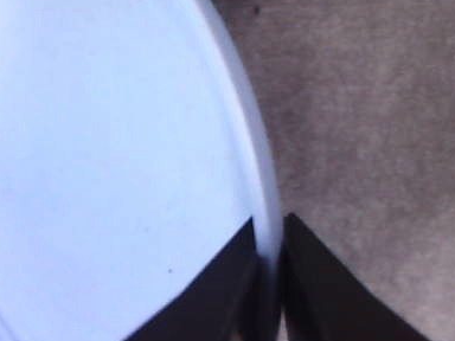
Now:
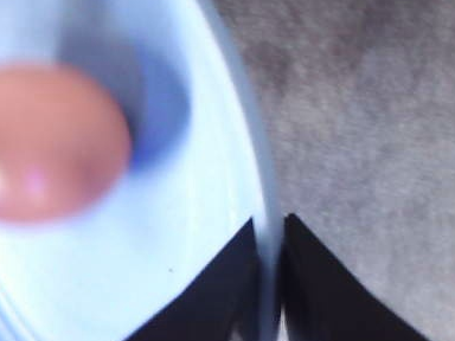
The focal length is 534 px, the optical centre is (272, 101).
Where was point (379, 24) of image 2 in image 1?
hidden
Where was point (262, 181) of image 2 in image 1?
moved
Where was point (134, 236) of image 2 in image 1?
out of view
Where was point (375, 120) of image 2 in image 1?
hidden
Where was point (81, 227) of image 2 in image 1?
out of view
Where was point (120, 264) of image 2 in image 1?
out of view
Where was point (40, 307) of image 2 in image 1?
out of view
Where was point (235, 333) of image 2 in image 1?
on the gripper
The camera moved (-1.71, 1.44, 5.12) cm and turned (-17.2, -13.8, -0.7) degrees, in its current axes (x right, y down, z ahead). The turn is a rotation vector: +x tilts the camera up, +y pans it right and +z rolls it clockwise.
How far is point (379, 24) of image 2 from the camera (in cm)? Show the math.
Same point in image 1: hidden, so can't triangulate
Depth by eye ≈ 20.1 cm
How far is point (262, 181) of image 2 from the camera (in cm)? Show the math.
Same point in image 1: it moved, so can't triangulate
Depth by eye ≈ 9.7 cm
